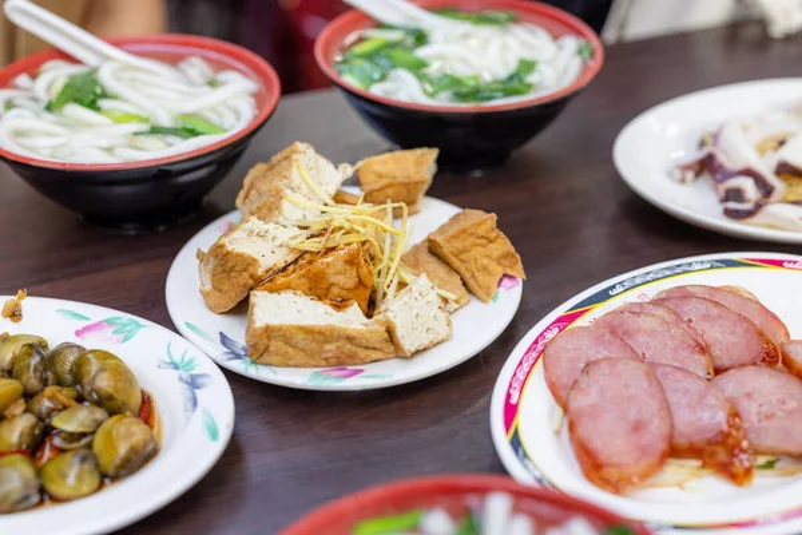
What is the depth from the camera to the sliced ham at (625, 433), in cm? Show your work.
Edges: (617, 357), (617, 494)
Real size across the view: about 4.9 cm
Size in the image = 494 - 357 = 137 px
Focal length: about 1490 px
Depth = focal length * real size / size in the image = 1490 * 4.9 / 137 = 53.3 cm
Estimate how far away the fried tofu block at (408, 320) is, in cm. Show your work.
Edges: (411, 280), (448, 339)
Real size across the view: about 2.8 cm
Size in the image = sqrt((448 - 411)^2 + (339 - 280)^2) = 70 px
Depth = focal length * real size / size in the image = 1490 * 2.8 / 70 = 59.6 cm
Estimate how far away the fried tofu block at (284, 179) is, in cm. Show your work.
Edges: (242, 217), (335, 164)
Real size across the view: about 4.7 cm
Size in the image = sqrt((335 - 242)^2 + (217 - 164)^2) = 107 px
Depth = focal length * real size / size in the image = 1490 * 4.7 / 107 = 65.4 cm
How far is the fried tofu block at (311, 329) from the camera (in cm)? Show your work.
Edges: (245, 332), (391, 339)
Real size across the view: about 5.7 cm
Size in the image = sqrt((391 - 245)^2 + (339 - 332)^2) = 146 px
Depth = focal length * real size / size in the image = 1490 * 5.7 / 146 = 58.2 cm
